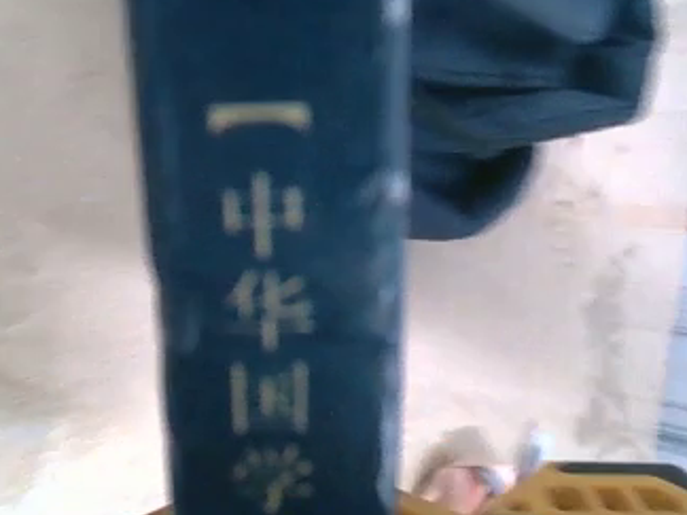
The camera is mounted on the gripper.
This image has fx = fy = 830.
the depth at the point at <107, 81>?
25.0cm.
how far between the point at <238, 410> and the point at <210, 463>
0.4cm.
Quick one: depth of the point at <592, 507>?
21.3cm.
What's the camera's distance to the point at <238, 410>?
4.7cm.
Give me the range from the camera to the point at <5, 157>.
22.4cm.
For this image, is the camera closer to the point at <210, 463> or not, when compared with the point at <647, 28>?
Yes.
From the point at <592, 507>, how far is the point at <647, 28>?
29.2cm.
